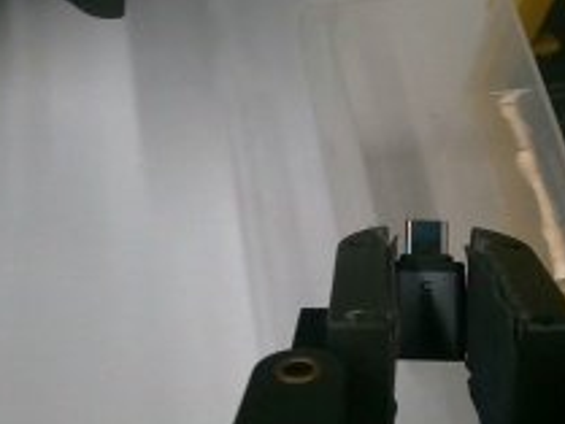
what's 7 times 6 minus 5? it's 37
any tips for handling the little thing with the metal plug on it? hold it by the body, not the metal plug
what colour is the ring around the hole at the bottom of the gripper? it's a brassy gold colour.
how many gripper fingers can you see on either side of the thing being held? two, one each side
For the log: distance between pixel (279, 101) and the small black adapter @ (428, 295)? Use centimetres. Leave out the unit. 24.0
